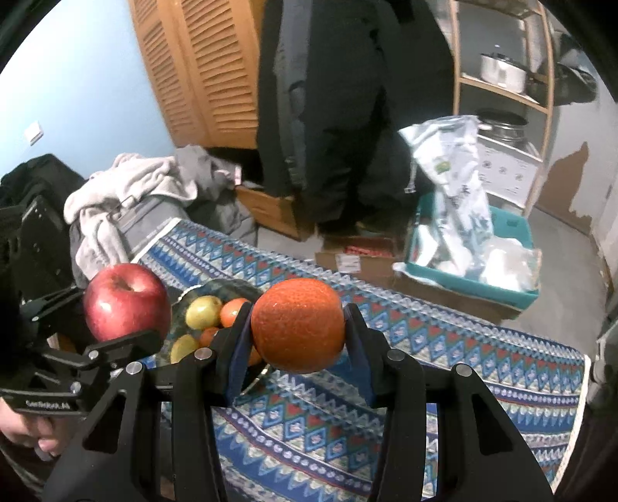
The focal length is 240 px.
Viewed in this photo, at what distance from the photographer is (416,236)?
1.631 feet

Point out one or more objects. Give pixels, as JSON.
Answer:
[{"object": "wooden shelf", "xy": [498, 90]}]

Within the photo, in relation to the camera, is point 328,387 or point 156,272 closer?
point 328,387

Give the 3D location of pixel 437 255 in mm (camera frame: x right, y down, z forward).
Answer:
(329, 13, 500)

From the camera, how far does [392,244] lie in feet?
2.499

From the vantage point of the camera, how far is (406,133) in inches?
15.35

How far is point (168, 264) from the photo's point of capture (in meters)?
0.550

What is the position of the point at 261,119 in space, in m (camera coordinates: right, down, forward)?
(-0.104, -0.365, 0.590)

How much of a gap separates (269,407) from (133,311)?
0.262 m

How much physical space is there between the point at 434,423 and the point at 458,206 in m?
0.409

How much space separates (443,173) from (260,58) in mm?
540

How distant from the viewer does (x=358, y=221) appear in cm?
89.5

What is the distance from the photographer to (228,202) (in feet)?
3.337

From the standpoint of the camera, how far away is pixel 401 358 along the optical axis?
73mm

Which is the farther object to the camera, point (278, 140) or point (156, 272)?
point (278, 140)

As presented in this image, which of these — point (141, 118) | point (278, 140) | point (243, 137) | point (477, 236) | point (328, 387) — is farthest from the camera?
point (141, 118)

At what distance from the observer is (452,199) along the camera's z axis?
16.00 inches

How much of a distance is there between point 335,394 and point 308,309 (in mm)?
277
